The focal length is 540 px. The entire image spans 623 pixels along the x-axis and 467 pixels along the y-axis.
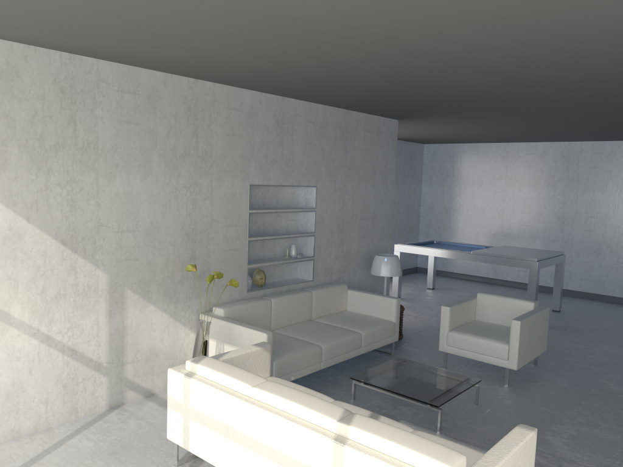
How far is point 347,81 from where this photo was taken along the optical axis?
4141mm

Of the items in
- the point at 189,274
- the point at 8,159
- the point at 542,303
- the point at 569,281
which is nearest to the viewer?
the point at 8,159

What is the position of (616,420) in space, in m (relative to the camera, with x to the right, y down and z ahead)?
(2.32, 1.42, 4.10)

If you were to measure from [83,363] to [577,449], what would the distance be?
344 centimetres

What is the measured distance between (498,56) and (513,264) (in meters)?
4.30

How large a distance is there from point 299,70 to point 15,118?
1860 millimetres

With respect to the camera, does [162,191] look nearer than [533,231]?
Yes

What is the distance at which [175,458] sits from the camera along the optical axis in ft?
10.6

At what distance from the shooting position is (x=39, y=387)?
11.7 ft

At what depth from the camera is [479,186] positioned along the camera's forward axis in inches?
381

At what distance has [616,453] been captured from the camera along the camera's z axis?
358 centimetres

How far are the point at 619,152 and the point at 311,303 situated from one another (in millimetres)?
5849

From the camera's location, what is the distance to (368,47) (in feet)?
10.1

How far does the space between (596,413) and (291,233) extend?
9.97 feet

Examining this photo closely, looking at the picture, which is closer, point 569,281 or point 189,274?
point 189,274

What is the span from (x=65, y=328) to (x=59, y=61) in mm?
1770

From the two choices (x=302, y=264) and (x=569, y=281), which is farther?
(x=569, y=281)

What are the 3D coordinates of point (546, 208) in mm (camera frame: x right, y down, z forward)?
(3898, -409, 8945)

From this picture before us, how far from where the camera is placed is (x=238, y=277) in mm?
4831

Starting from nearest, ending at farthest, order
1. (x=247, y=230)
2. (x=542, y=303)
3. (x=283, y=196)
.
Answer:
(x=247, y=230)
(x=283, y=196)
(x=542, y=303)

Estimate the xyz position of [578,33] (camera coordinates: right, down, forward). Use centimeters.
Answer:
(131, -98, 264)

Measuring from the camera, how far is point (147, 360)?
165 inches

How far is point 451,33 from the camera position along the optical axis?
273cm
